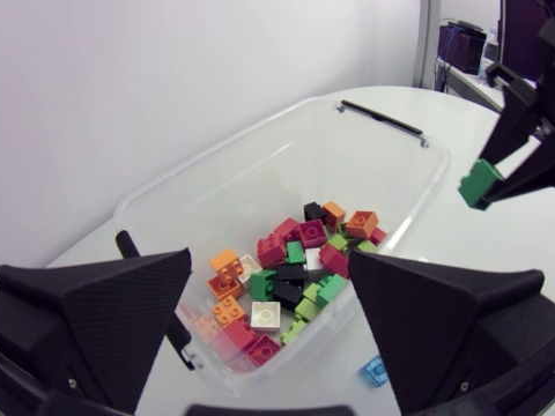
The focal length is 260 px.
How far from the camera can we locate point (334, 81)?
761 mm

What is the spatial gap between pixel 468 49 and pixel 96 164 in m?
1.439

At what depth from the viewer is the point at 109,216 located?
45.0 centimetres

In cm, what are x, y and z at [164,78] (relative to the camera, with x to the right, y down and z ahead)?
(-20.5, -23.4, 40.2)

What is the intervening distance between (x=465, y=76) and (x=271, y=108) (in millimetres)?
987

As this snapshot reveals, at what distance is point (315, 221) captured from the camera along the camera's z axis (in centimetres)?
34.4

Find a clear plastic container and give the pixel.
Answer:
(396, 146)

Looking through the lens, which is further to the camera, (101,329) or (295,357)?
(295,357)

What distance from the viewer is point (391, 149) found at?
0.270 meters

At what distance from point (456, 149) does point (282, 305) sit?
524 millimetres

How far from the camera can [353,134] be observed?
299 millimetres

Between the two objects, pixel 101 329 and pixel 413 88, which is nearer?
pixel 101 329

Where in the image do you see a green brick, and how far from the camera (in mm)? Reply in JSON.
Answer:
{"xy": [479, 183], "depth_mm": 140}

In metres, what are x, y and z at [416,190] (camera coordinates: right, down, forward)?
(0.157, -0.018, 0.266)

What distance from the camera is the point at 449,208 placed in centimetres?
39.0

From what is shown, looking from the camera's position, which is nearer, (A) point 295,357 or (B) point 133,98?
(A) point 295,357

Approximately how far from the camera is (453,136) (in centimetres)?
53.7

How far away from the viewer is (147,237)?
222 mm
